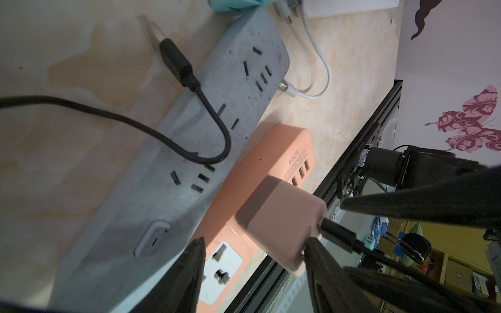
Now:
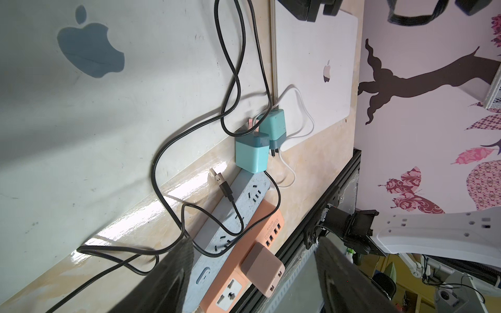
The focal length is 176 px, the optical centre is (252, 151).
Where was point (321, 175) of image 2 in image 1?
[359, 100]
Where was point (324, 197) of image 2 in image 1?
[360, 137]
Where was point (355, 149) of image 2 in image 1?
[395, 79]
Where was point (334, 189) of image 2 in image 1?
[373, 127]
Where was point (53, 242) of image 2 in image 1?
out of view
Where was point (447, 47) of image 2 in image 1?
out of view
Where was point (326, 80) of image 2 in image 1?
out of view
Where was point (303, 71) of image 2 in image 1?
out of view
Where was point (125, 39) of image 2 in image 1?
out of view
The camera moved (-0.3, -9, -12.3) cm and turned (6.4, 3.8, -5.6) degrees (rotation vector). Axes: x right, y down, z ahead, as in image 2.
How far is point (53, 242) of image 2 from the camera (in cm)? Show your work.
Match in image 1: out of view, so can't triangulate
Depth by eye ~ 11.9 cm
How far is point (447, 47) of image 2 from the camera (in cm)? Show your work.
Match in image 1: out of view, so can't triangulate
Depth by eye ~ 44.5 cm
